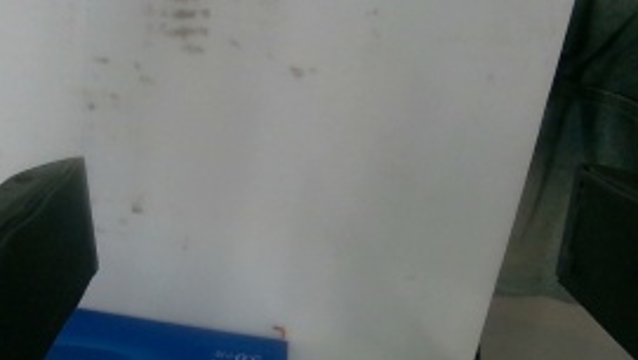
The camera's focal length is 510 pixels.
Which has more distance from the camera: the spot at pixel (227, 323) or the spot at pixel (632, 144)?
The spot at pixel (632, 144)
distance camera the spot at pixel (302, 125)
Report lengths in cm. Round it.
33 cm
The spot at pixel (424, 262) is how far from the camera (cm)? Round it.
37 cm
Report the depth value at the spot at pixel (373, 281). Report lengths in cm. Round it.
37 cm
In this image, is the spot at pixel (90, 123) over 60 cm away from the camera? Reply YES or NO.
NO
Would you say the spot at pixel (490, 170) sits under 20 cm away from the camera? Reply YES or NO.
NO
